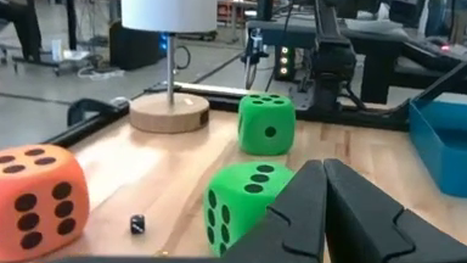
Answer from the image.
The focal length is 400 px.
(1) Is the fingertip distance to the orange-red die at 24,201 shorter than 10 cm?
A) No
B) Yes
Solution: A
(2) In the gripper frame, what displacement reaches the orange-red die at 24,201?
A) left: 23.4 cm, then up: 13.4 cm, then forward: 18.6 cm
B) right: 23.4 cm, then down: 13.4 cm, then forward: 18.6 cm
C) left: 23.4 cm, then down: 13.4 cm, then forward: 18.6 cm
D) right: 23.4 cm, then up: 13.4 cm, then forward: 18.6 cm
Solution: C
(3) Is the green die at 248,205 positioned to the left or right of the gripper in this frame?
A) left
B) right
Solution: A
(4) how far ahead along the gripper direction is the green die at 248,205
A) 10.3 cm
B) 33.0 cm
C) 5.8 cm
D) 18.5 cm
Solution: D
